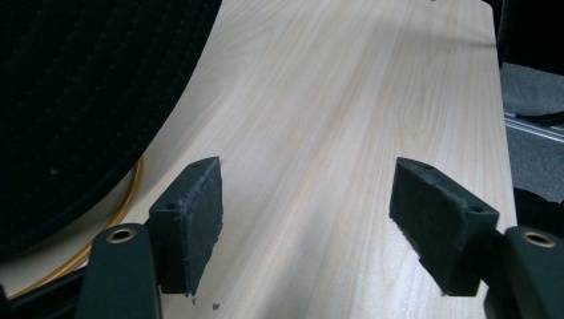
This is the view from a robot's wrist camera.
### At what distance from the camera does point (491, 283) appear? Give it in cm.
~6.7 centimeters

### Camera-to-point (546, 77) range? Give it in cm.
~152.3 centimeters

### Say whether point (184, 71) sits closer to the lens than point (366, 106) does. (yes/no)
yes

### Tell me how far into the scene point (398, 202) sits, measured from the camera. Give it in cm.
~10.3 centimeters

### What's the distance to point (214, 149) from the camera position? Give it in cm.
~20.7 centimeters

